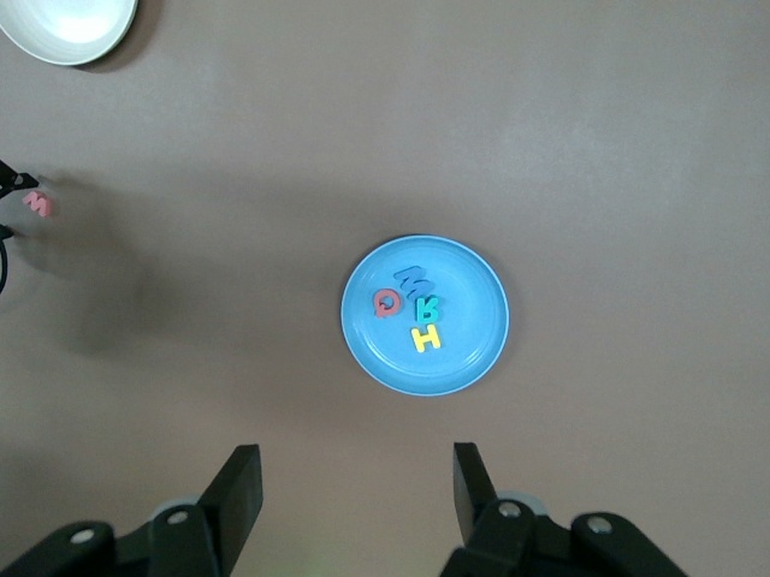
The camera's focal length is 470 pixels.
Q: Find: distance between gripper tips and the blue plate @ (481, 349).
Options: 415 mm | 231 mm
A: 415 mm
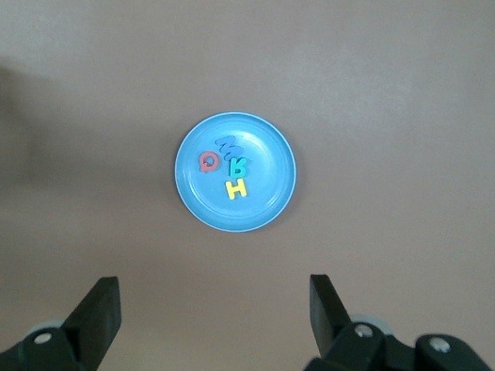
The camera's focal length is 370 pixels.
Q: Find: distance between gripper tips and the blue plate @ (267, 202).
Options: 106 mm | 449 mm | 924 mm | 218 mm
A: 449 mm
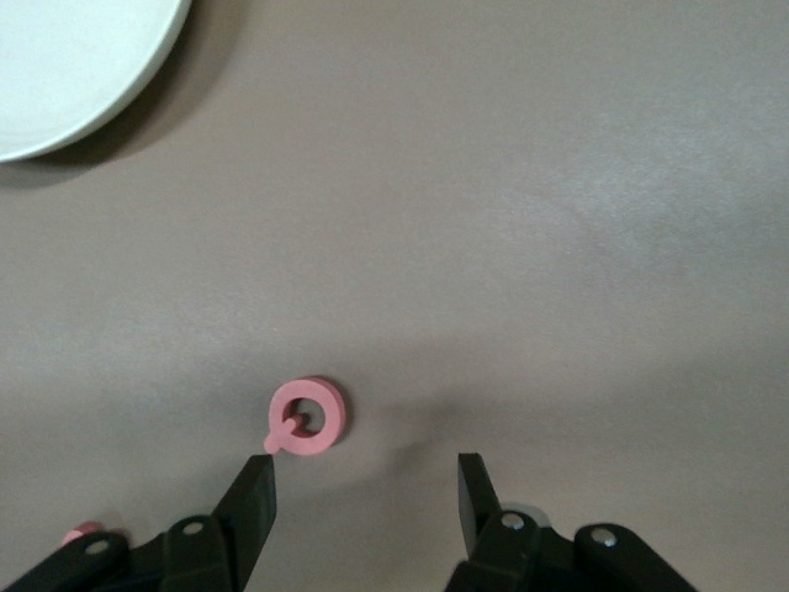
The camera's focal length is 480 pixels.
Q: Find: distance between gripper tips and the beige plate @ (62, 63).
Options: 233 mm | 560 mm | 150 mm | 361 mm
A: 233 mm
